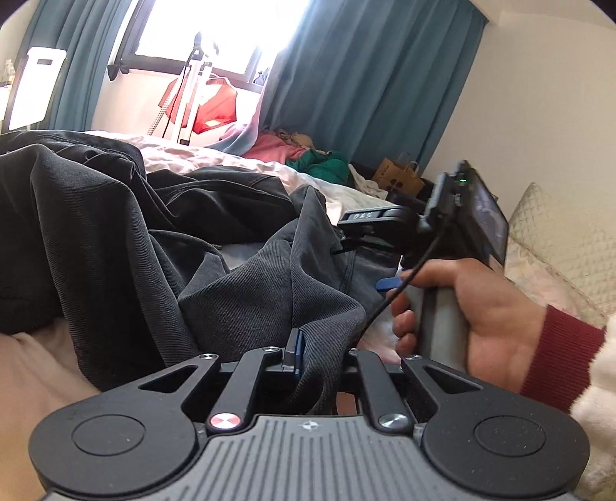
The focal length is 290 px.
Input: Need the closer of point (282, 108) and point (168, 100) to the camera. Tell me briefly.
Output: That's point (168, 100).
Input: Is the gap between the camera and point (258, 52) smaller than 0.7 meters?
Output: Nope
Input: What depth would a depth sensor at the camera report for point (220, 131)? Report lengths in metres. Tell me briefly.
Output: Point (220, 131) sits about 1.3 meters away.
